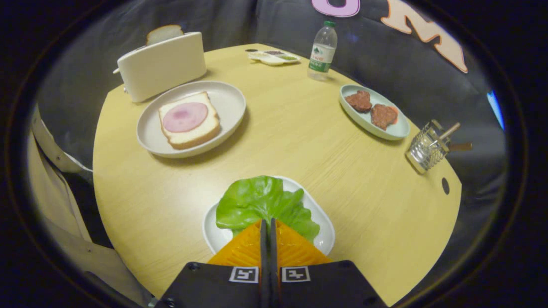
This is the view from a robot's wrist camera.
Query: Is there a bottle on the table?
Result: Yes
Query: Could you check if the round grey plate at (227, 99) is closer to the camera than 0.5 metres?
Result: yes
Query: Which is nearer to us in this shot, the small white tray at (324, 224) or the pale oval dish at (372, 125)?
Result: the small white tray
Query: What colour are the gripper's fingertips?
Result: Orange
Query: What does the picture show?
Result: A gripper with orange fingers reaches towards a plate of lettuce on a light wooden table that also holds bread with a pink slice on a plate, a white toaster, a bottle, a plate of brown patties and a metal utensil holder.
